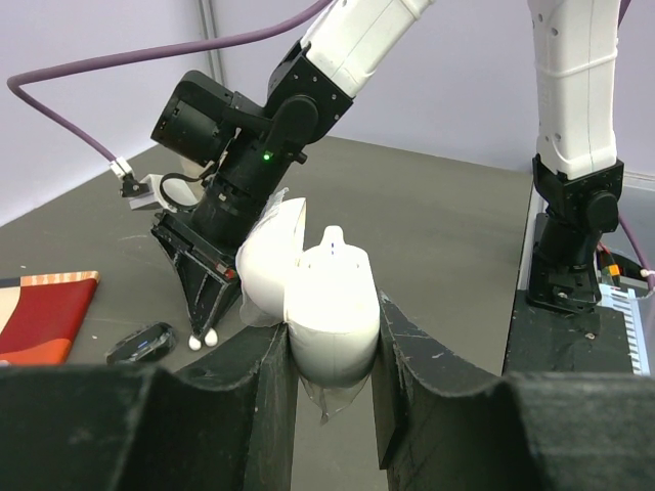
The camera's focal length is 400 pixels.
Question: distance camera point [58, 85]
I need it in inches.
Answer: 25.2

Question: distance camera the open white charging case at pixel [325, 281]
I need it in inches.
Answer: 4.2

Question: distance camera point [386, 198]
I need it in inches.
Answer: 25.5

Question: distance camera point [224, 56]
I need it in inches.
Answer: 36.3

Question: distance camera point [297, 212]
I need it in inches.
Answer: 4.8

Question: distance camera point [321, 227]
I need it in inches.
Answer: 22.9

